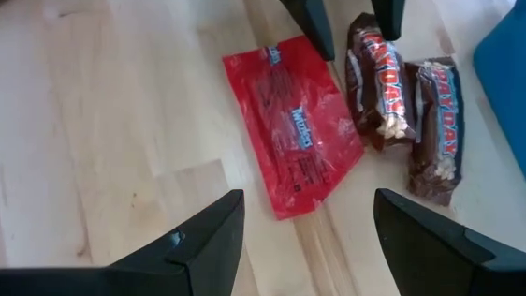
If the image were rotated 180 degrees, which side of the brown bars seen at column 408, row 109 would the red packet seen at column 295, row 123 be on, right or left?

right

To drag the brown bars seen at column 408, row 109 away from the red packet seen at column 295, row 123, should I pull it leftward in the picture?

no

